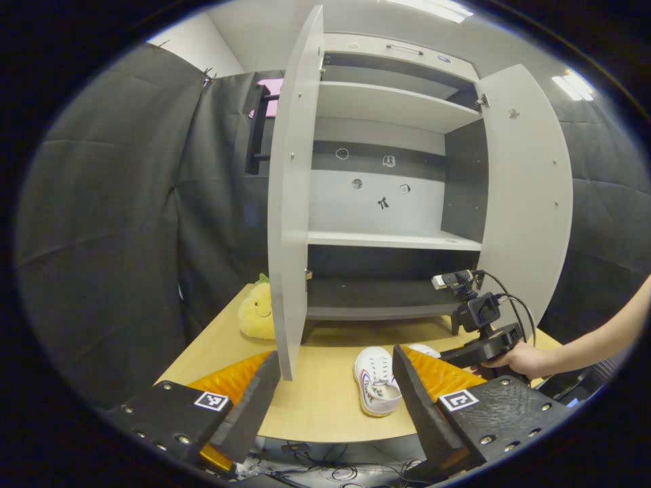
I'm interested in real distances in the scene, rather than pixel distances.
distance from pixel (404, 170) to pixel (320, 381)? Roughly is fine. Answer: 75 cm
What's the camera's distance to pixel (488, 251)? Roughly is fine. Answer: 46 cm
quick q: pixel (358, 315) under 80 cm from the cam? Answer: yes
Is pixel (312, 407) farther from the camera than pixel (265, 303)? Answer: no
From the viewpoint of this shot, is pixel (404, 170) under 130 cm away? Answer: yes
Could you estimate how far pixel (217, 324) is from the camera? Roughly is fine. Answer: 60 cm
